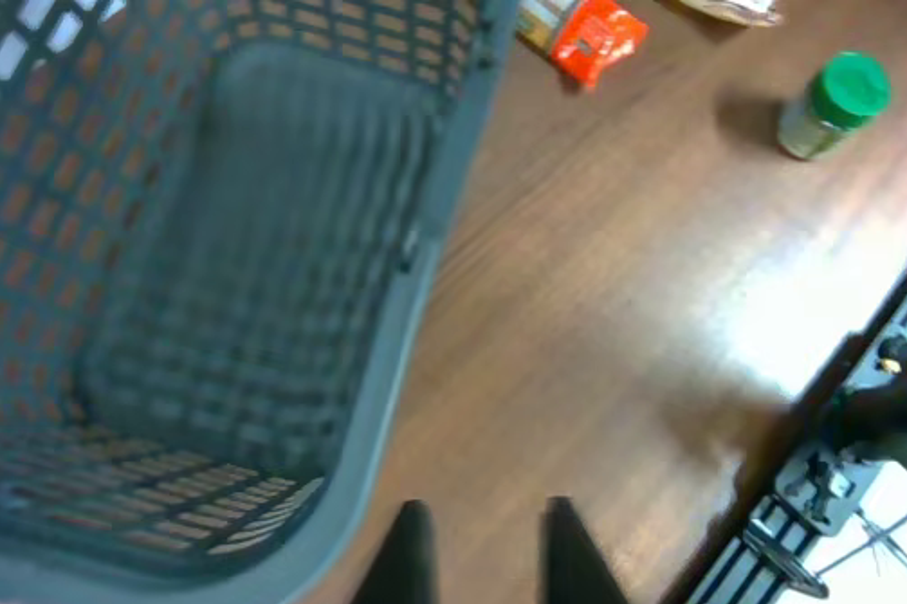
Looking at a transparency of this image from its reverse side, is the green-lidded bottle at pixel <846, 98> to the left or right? left
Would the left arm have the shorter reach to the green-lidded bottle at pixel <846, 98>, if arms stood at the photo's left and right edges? no
